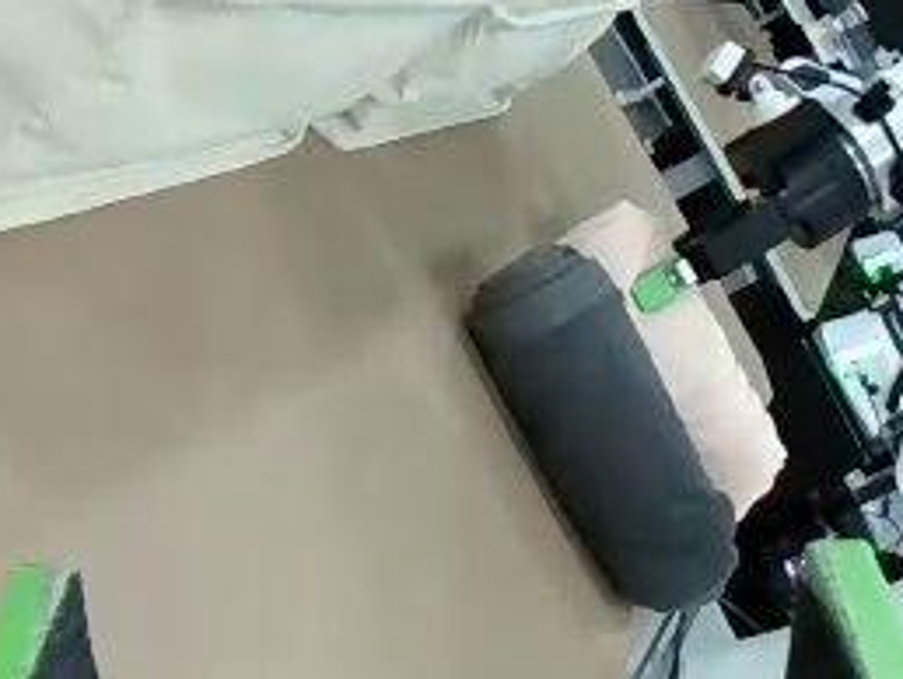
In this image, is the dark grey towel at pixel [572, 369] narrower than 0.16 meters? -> yes
